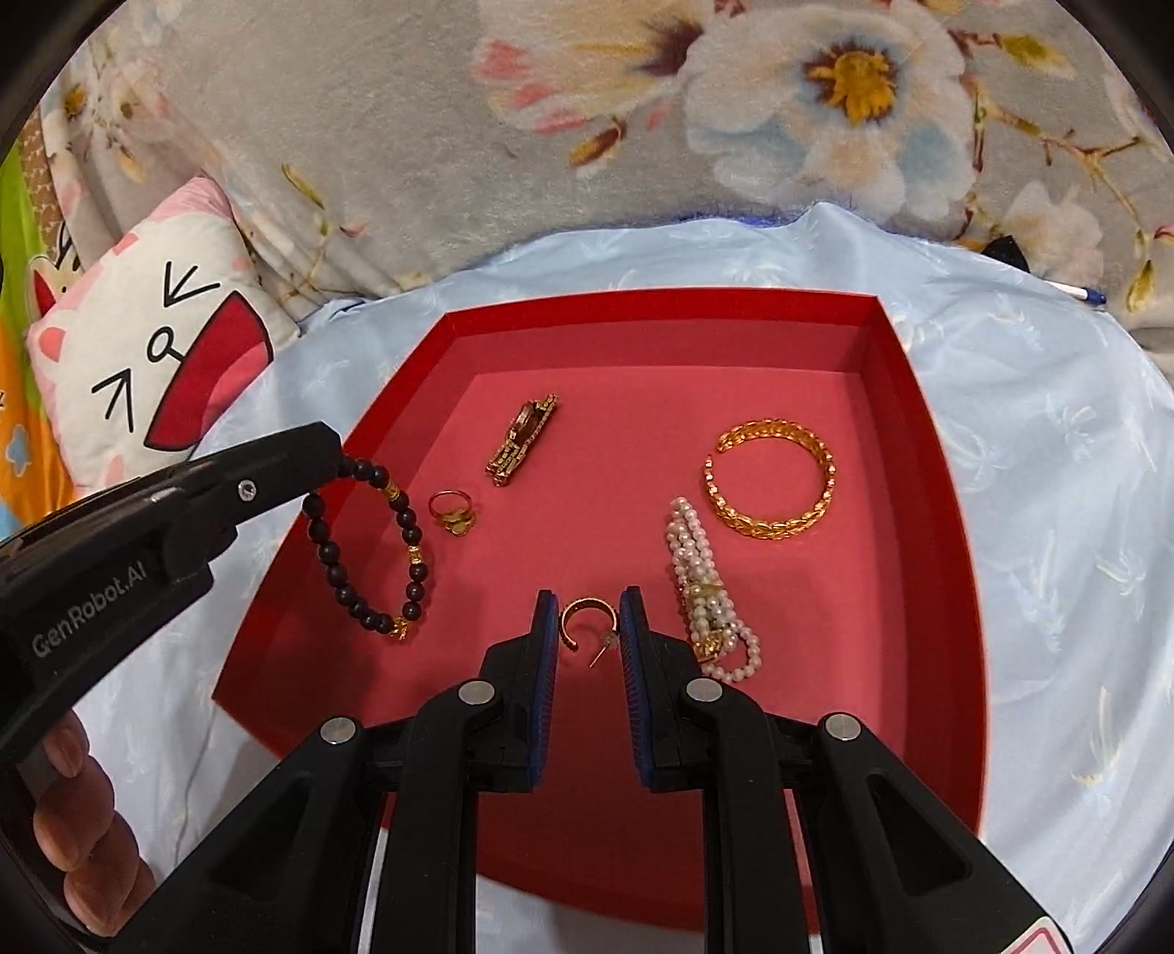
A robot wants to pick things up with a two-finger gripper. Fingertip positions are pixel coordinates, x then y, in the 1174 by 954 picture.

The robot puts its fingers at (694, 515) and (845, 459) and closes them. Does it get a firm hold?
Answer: No

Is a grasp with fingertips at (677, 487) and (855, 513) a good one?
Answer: Yes

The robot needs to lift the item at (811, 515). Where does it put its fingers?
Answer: [[745, 410], [782, 564]]

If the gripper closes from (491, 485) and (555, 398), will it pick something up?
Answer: No

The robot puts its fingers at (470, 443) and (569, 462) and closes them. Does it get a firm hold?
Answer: Yes

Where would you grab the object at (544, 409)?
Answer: [[498, 432], [555, 447]]

